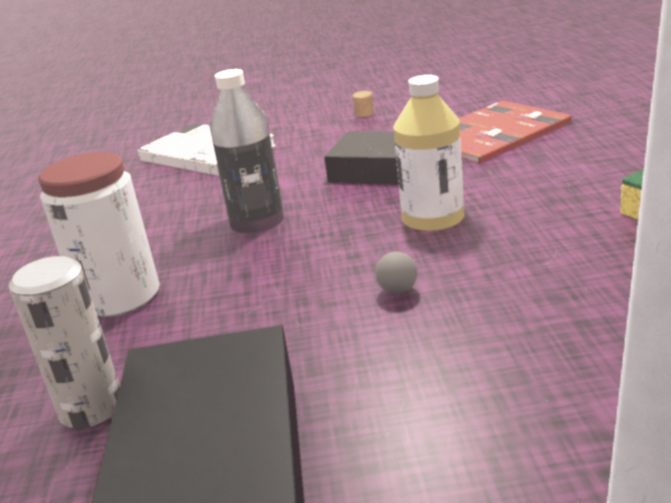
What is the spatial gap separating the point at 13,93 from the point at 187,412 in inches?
54.07

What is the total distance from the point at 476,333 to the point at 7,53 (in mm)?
1868

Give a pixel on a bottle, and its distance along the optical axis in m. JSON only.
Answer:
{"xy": [245, 158], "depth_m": 0.833}

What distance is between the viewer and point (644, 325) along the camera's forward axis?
0.247 m

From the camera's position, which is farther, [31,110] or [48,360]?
[31,110]

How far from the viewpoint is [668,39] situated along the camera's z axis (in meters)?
0.217

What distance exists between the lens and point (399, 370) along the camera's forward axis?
0.617 metres

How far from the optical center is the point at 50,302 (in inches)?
21.27

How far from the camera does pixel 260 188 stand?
854mm

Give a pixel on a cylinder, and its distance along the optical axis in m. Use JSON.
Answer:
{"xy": [362, 104], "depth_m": 1.183}

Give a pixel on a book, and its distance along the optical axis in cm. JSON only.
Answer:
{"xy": [504, 129], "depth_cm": 104.2}

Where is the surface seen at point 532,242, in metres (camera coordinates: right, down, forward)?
(0.201, -0.010, 0.777)

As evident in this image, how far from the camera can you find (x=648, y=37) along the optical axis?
1387 mm

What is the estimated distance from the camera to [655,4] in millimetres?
1599

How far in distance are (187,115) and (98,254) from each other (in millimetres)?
668

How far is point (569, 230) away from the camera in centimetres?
79.0

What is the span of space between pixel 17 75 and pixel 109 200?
4.267ft

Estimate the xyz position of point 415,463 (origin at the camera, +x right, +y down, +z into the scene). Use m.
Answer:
(0.056, 0.147, 0.524)

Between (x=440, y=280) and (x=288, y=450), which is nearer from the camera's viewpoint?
(x=288, y=450)

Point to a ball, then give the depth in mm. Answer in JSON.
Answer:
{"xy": [396, 272], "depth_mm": 697}
